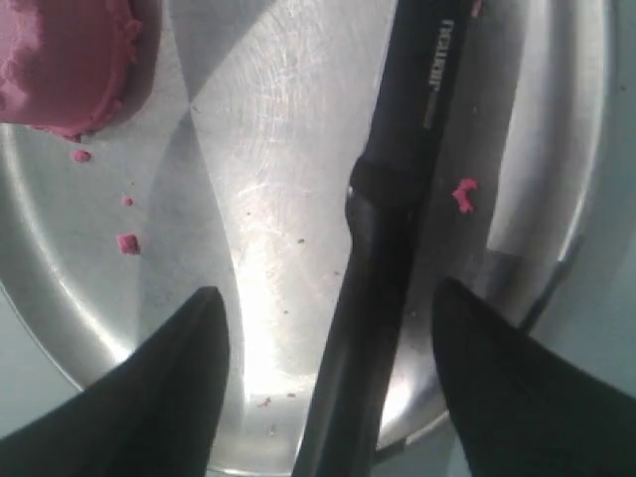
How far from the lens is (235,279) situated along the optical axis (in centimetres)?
17.5

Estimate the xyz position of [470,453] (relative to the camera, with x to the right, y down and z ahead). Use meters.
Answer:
(0.031, 0.047, 0.099)

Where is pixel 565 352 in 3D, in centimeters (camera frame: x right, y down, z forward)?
(6.4, 3.4, 12.6)

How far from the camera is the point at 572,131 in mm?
115

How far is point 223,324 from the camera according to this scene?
0.393 ft

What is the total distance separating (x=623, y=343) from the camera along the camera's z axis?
0.120 metres

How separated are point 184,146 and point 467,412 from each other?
0.420 feet

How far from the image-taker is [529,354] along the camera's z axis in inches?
3.26

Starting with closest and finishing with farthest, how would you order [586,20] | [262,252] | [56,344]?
[586,20] → [262,252] → [56,344]

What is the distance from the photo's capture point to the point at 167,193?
0.184 meters

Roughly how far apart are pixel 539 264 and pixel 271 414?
0.104m

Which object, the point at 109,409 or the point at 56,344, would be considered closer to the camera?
the point at 109,409

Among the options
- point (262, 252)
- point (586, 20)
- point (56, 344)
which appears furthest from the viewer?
point (56, 344)

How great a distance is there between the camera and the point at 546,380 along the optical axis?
7.5 cm

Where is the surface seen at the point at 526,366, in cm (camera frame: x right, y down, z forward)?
(3.4, 2.4, 7.9)

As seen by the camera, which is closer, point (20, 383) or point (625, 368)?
point (625, 368)

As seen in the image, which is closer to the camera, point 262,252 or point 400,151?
point 400,151

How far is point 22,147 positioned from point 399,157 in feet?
0.606

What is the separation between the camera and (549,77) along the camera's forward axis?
0.382 ft

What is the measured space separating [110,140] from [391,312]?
0.134m

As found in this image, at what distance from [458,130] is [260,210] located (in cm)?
7.0

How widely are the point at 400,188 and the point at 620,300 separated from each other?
60 mm

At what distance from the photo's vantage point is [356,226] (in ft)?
0.400
